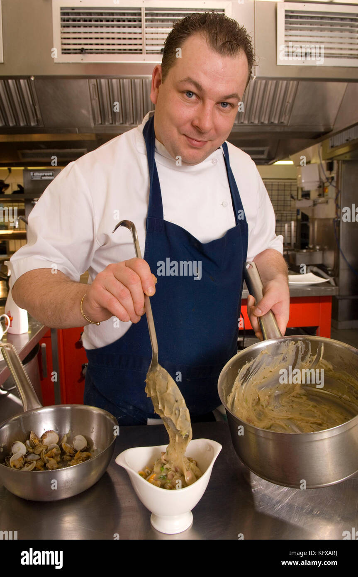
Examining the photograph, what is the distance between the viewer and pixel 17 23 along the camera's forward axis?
2.80 m

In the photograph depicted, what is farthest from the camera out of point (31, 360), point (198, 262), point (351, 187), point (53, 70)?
point (351, 187)

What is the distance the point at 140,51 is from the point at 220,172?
1.93 meters

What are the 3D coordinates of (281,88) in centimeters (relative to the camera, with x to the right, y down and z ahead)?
(82, -160, 338)

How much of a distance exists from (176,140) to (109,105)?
7.90 ft

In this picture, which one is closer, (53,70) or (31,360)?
(31,360)

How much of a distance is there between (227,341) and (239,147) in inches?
126

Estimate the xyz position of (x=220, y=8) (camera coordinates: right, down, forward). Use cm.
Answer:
(29, -194, 292)

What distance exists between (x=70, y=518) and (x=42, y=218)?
85cm

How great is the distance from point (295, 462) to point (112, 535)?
0.40 metres

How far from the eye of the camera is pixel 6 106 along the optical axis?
3.38 m

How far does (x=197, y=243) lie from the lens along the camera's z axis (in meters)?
1.37

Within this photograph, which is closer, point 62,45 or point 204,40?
point 204,40

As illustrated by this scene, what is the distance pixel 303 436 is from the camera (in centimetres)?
77

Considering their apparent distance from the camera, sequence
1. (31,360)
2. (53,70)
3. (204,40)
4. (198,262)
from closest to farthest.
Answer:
(204,40) → (198,262) → (31,360) → (53,70)

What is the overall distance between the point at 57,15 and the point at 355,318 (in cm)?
498

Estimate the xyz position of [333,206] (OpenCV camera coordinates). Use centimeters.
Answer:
(217, -115, 592)

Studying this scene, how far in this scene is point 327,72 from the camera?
3145 mm

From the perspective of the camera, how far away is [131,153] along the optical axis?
4.73ft

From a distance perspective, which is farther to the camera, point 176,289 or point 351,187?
point 351,187

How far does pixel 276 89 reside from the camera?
3385 mm

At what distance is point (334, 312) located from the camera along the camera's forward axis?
19.3 feet

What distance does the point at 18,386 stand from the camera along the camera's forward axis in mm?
1156
